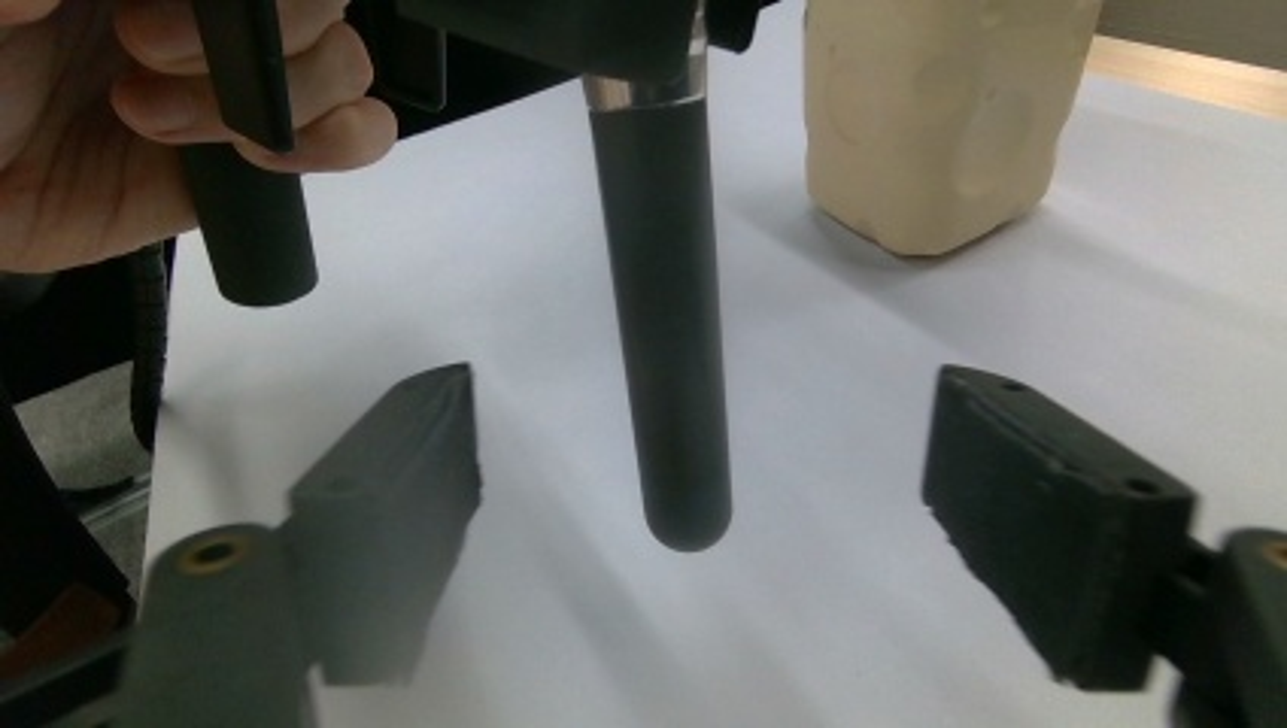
Can you estimate how wide the black handle @ (651,141) actually is?
1.5 cm
